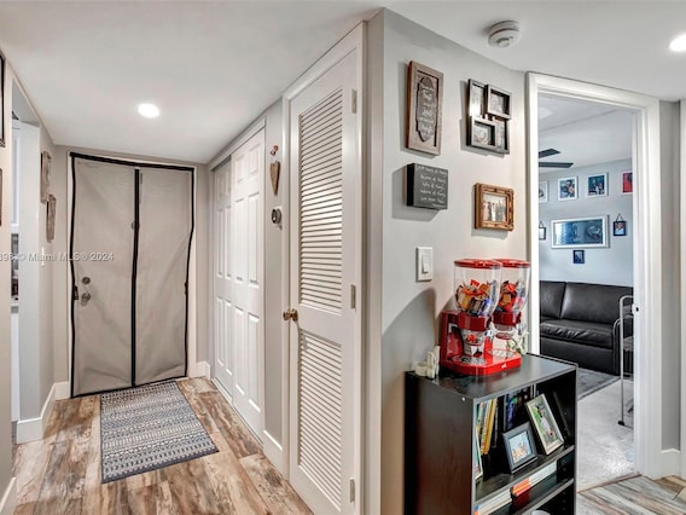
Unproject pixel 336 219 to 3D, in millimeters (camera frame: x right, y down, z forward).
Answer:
(-30, -174, 1762)

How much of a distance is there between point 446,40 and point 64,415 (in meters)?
3.78

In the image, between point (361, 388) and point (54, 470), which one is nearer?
point (361, 388)

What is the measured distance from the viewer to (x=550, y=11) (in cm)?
146

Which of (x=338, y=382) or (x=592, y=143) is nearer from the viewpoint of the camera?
(x=338, y=382)

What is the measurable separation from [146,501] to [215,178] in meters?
2.77

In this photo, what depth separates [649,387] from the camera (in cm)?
234

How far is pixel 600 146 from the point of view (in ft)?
13.1

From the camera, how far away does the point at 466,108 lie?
1732 millimetres

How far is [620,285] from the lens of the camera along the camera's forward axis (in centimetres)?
460

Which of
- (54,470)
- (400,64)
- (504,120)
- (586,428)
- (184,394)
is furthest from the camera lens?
(184,394)

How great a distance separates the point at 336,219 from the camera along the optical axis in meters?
1.76

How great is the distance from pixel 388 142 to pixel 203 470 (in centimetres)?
219

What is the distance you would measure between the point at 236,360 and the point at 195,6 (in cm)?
250

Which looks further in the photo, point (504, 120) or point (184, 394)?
point (184, 394)

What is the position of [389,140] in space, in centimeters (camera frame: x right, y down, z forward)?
(18, -45, 149)

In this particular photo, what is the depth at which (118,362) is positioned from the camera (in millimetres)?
3684

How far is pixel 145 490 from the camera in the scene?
2.16 meters

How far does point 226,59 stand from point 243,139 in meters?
1.12

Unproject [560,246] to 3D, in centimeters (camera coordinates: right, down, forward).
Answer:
(300, -16, 528)

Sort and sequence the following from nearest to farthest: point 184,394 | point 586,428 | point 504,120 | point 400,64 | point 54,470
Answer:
point 400,64, point 504,120, point 54,470, point 586,428, point 184,394

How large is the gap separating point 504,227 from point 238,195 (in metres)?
2.08

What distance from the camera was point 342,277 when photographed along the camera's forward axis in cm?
171
